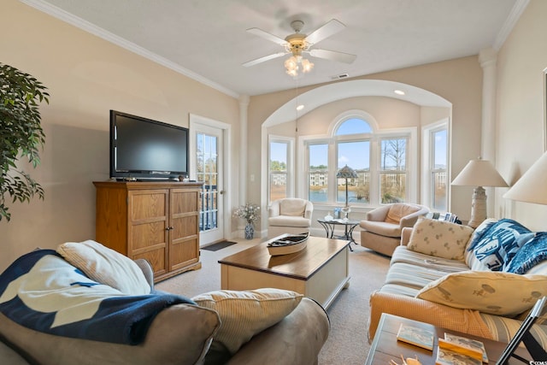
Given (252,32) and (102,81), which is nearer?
(252,32)

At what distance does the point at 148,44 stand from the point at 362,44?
266cm

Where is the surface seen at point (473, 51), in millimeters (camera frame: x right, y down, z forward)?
(2608, -1702, 3447)

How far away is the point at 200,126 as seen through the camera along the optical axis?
453 centimetres

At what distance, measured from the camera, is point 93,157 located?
2.97 m

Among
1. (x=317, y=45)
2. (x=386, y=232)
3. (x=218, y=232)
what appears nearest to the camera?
(x=317, y=45)

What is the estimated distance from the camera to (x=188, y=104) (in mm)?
4164

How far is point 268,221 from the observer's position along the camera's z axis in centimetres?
495

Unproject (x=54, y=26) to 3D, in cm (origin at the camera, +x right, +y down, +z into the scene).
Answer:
(-217, -154, 262)

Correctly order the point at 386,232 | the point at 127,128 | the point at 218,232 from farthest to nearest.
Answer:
the point at 218,232, the point at 386,232, the point at 127,128

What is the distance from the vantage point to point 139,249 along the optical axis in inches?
109

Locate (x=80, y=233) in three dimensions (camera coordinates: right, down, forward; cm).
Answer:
(-208, 55, 286)

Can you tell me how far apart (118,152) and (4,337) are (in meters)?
2.38

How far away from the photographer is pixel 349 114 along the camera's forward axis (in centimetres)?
543

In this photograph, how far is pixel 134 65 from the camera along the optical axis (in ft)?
11.0

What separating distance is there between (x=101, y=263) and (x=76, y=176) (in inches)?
85.1

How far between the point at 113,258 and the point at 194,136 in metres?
3.31

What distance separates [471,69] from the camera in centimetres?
356

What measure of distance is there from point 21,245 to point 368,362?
10.0 ft

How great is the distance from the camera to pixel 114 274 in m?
1.19

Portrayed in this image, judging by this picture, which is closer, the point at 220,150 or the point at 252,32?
the point at 252,32

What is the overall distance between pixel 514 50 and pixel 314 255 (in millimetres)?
2932

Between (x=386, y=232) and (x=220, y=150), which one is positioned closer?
(x=386, y=232)
